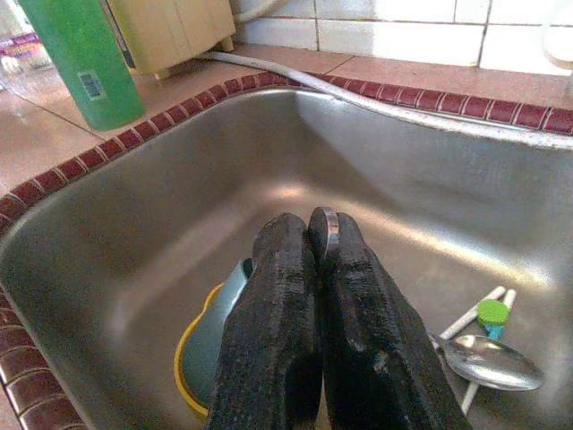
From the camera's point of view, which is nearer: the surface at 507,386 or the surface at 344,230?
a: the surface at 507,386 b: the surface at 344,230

b

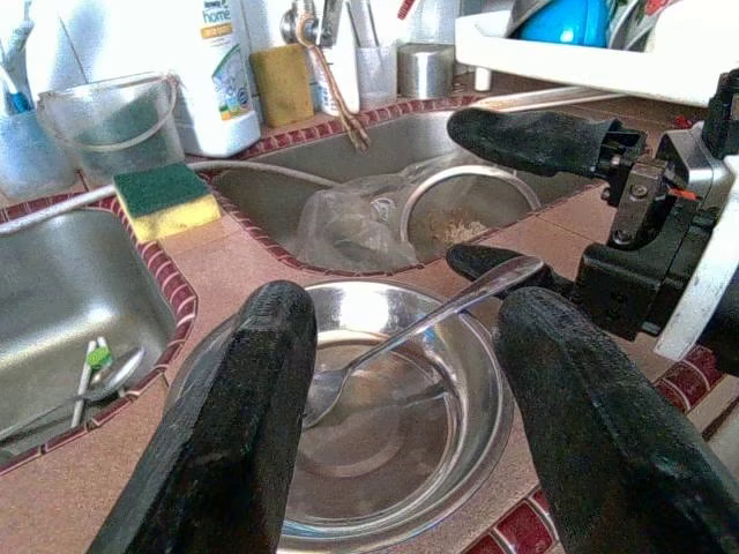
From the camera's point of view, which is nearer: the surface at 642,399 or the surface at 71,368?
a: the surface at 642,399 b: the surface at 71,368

a

